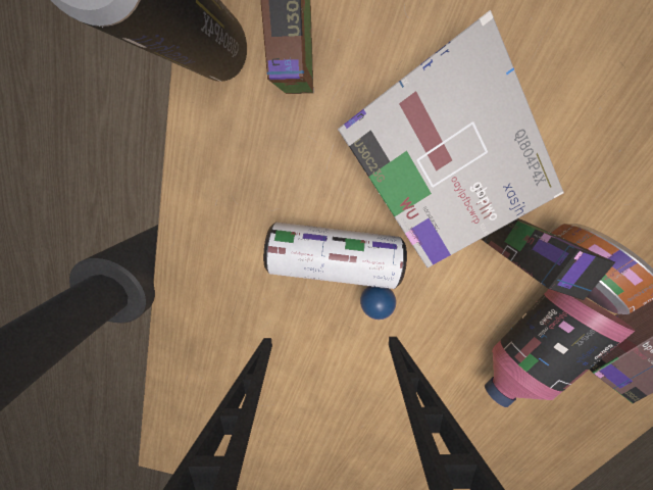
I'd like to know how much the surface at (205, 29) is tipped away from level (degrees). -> 90
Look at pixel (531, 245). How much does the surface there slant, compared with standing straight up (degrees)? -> 0
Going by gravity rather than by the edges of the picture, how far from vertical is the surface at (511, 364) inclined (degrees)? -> 22
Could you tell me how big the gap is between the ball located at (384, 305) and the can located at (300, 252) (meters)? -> 0.007
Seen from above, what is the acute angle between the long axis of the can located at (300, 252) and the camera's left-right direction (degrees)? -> 6
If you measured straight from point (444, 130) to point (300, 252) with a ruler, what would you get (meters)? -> 0.154
